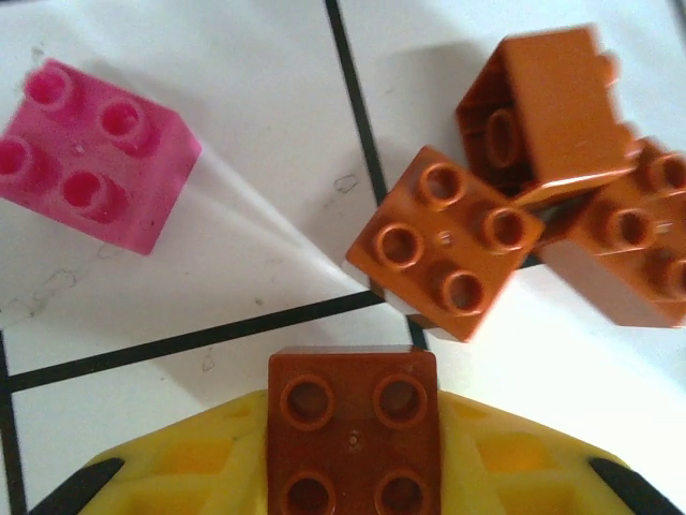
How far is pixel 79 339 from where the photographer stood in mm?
102

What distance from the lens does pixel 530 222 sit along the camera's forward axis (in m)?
0.087

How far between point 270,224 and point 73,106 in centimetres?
4.9

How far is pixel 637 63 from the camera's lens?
119 mm

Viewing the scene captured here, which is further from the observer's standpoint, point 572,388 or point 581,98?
point 572,388

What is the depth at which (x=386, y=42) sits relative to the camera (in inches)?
4.57

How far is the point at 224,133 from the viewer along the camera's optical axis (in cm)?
11.0

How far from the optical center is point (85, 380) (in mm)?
101

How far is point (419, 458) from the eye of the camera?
0.258 feet

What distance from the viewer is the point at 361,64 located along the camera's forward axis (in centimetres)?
11.5

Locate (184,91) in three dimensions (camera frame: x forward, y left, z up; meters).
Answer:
(0.111, 0.041, 0.044)

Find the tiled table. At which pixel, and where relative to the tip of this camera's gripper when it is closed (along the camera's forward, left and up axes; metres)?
(215, 269), offset (0.012, 0.033, 0.032)

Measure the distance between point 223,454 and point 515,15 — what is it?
0.132 m

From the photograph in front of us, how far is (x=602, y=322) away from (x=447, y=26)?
90 mm

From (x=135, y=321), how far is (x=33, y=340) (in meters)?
0.024

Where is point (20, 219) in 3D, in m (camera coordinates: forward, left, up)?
(0.105, 0.080, 0.010)

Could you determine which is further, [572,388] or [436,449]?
[572,388]

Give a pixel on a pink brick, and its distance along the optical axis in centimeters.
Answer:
(91,150), 8.8 centimeters

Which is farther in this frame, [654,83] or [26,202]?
[654,83]
